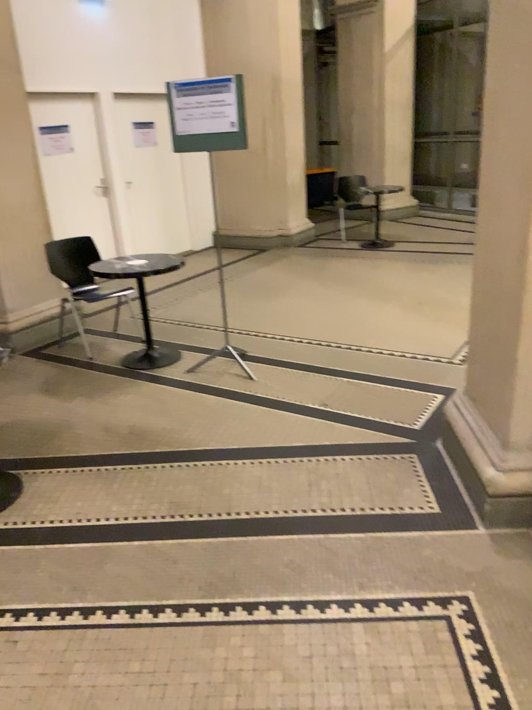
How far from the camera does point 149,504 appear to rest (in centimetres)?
262

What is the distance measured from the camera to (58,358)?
14.5ft

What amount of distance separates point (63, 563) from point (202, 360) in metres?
2.09

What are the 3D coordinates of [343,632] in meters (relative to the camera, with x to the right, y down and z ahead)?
(0.25, 0.91, 1.88)

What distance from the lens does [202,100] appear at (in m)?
3.54

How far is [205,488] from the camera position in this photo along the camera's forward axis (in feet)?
8.93

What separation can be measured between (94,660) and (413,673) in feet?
3.20

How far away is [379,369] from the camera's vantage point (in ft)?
12.7

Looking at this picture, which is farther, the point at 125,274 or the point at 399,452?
the point at 125,274

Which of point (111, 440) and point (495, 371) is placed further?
point (111, 440)

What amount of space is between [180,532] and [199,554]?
0.58 feet

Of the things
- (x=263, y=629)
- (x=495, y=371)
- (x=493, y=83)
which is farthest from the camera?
(x=495, y=371)

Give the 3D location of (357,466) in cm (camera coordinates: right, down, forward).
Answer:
(44, 57, 281)

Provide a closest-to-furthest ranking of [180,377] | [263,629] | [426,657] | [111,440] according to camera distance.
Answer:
[426,657] → [263,629] → [111,440] → [180,377]

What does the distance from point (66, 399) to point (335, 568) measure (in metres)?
2.25

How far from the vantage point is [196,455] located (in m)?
3.00

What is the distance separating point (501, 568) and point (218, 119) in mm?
2788

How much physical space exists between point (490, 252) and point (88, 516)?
2040 mm

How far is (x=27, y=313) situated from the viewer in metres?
4.72

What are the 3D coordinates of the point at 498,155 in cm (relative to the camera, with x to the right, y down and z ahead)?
(91, -75, 230)

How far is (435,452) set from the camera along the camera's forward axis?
112 inches

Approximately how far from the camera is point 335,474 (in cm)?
276

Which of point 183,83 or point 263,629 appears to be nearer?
point 263,629
